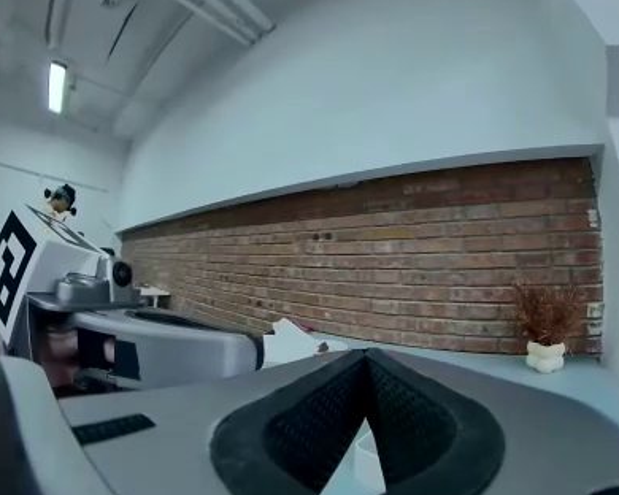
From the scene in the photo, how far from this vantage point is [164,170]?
232.7 centimetres

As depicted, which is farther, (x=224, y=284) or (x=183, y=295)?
(x=183, y=295)

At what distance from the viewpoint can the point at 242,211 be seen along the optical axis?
1.549 meters

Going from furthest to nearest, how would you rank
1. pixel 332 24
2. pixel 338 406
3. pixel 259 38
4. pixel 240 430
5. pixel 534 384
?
1. pixel 259 38
2. pixel 332 24
3. pixel 534 384
4. pixel 338 406
5. pixel 240 430

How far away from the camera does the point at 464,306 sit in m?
0.704

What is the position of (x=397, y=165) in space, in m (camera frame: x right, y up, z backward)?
(0.306, 0.294, -0.780)

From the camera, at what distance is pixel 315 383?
0.081 metres

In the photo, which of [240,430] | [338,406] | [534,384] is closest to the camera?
[240,430]

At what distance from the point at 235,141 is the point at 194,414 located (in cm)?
164.1

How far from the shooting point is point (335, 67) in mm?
1010

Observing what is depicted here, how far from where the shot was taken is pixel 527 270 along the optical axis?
1.886 ft

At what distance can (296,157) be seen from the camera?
3.601 ft

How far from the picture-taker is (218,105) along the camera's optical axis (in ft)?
5.702

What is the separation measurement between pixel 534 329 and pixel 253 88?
191.8 cm

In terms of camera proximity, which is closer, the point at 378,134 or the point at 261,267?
the point at 378,134

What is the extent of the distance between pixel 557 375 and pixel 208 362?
789 millimetres

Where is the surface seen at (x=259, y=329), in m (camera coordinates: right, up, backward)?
(-0.290, -0.458, -1.350)

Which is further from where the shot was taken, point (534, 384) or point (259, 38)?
point (259, 38)

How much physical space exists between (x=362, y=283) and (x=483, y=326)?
493 mm

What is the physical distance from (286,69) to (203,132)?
2.976 feet

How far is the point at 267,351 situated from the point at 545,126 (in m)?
1.155

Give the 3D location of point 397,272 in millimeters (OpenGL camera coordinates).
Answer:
(335, -99, -876)

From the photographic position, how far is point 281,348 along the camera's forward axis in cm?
79.1
